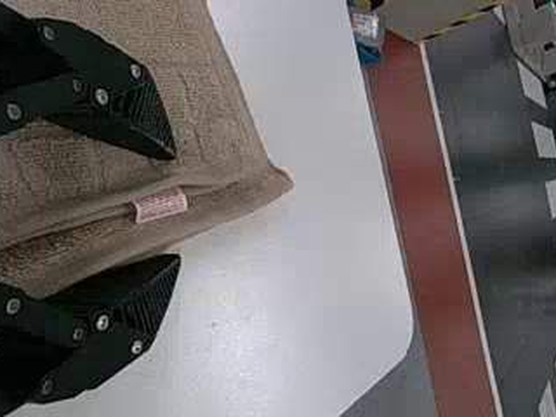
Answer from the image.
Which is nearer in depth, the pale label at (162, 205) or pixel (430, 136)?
The pale label at (162, 205).
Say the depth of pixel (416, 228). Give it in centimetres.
Roughly 224.3 centimetres.
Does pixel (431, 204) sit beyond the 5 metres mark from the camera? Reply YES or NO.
NO.
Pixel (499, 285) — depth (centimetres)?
Roughly 309.7 centimetres.
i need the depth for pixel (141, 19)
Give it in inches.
Roughly 8.2 inches.
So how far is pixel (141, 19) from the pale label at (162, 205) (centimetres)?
Roughly 10.2 centimetres.
